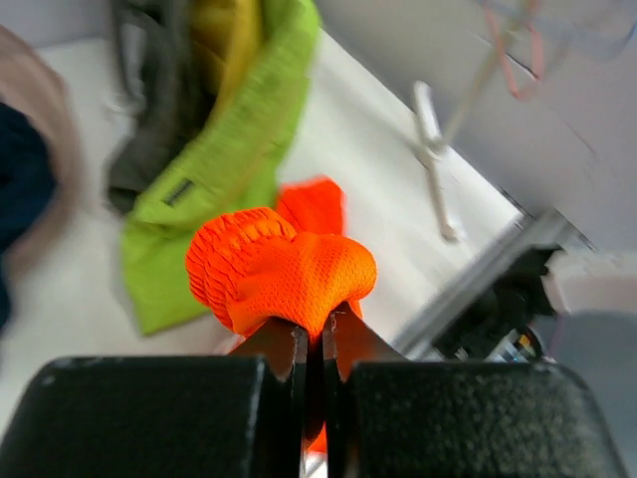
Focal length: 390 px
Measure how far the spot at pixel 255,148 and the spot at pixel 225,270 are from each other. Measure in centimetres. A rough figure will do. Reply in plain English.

approx 25 cm

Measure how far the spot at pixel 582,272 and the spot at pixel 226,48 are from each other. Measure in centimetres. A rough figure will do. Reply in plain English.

approx 42 cm

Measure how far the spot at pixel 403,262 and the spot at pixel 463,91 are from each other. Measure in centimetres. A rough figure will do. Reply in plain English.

approx 39 cm

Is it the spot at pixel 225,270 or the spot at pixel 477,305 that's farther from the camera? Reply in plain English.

The spot at pixel 477,305 is the more distant one.

